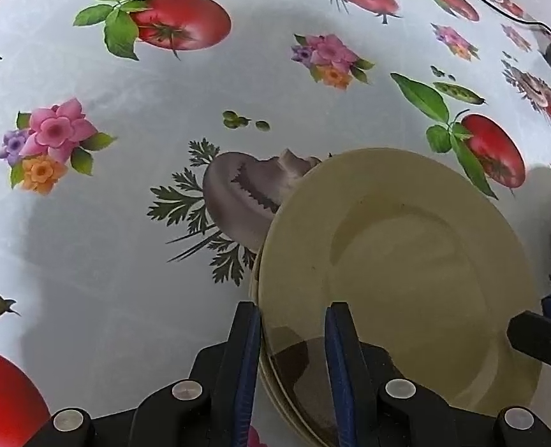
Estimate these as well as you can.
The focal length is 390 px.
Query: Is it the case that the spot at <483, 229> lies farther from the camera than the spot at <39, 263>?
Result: Yep.
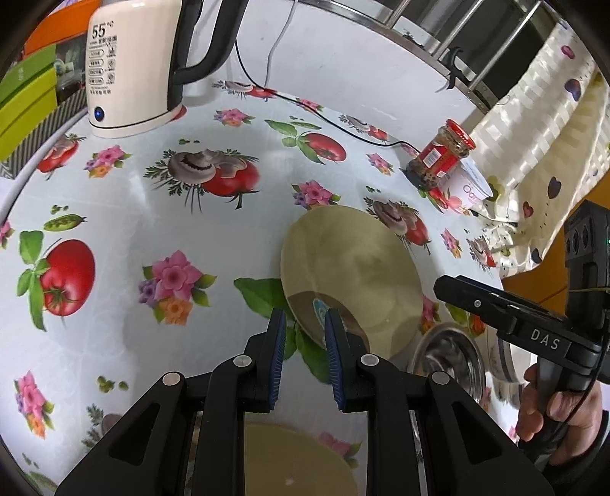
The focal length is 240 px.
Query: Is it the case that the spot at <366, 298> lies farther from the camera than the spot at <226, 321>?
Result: Yep.
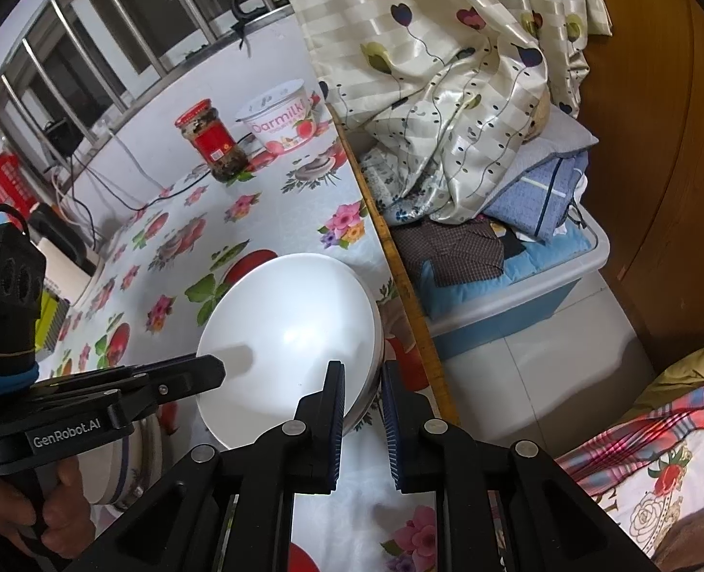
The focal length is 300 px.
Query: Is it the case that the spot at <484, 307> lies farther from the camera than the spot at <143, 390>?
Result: Yep.
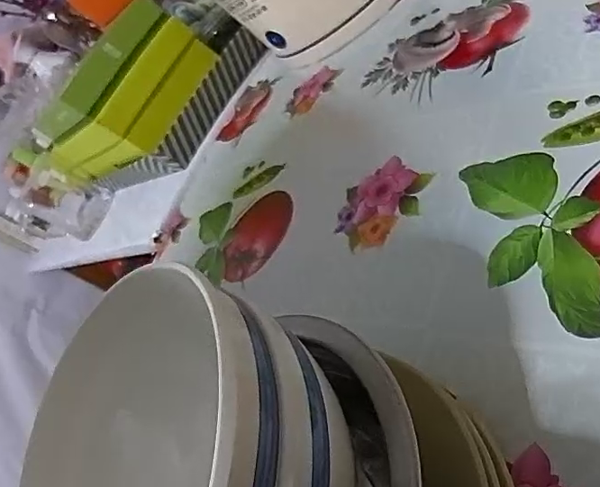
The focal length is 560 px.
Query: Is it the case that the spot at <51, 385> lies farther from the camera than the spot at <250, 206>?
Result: Nope.
